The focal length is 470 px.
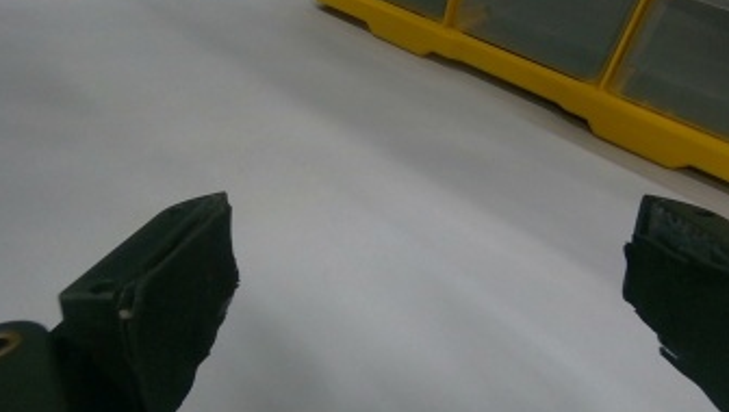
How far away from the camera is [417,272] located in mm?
200

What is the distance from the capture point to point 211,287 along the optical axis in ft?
0.274

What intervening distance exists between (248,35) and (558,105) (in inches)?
9.21

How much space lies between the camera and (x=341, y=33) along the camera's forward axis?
378 millimetres

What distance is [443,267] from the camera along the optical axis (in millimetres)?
204

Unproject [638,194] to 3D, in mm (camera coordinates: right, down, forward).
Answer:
(155, -7, 259)

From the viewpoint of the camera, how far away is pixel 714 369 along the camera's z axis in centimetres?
7.2

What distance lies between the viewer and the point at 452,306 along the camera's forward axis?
18.9 centimetres

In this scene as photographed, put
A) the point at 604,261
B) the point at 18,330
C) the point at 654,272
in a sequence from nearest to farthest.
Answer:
the point at 18,330, the point at 654,272, the point at 604,261

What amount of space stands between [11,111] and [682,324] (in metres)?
0.305

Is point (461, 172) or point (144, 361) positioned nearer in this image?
point (144, 361)

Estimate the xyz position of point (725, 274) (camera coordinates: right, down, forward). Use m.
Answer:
(0.054, 0.010, 0.068)

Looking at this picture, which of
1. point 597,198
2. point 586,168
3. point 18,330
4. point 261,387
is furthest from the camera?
point 586,168

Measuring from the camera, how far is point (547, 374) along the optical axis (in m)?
0.170

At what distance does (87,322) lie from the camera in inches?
2.46

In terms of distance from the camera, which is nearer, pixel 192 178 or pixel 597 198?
pixel 192 178

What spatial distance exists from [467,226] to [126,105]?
201 mm

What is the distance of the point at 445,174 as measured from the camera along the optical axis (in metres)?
0.253

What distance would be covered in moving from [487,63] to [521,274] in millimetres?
184

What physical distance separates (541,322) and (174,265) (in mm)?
157

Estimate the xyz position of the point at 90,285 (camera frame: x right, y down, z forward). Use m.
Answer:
(-0.036, 0.011, 0.064)

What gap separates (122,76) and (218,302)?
0.845ft

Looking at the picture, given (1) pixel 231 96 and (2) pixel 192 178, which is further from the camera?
(1) pixel 231 96
